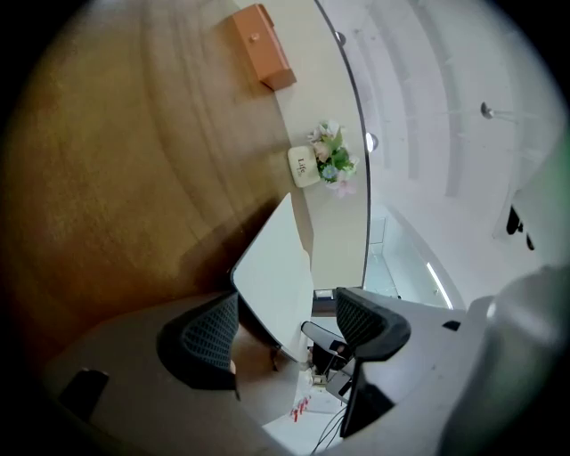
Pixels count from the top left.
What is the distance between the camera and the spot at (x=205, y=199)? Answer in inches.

3.9 inches

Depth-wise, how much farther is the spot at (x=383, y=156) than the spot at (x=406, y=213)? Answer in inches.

64.3 inches

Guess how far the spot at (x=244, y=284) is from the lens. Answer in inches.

3.8 inches

